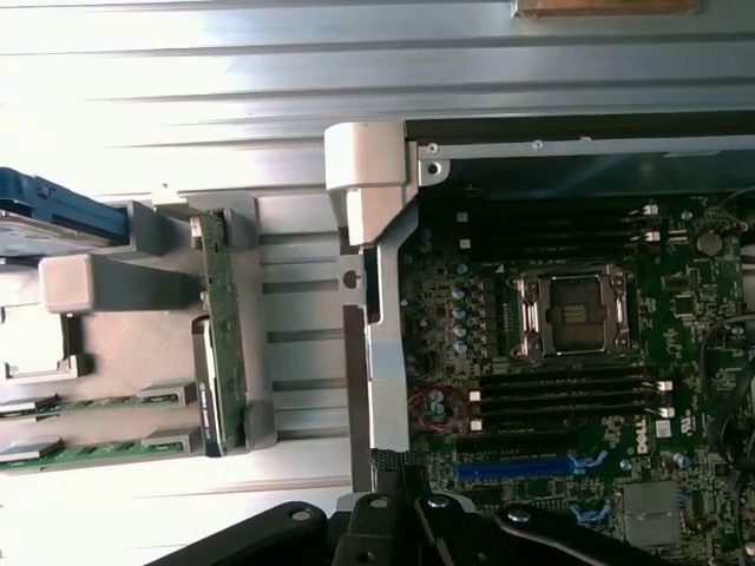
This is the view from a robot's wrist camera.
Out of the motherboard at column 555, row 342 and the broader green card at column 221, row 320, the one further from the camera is the motherboard.
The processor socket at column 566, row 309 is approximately 8.6 cm in width.
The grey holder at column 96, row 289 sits 23.5 cm from the camera.
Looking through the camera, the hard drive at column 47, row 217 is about 25.2 cm away.
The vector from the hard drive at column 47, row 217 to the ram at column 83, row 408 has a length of 16.5 cm.
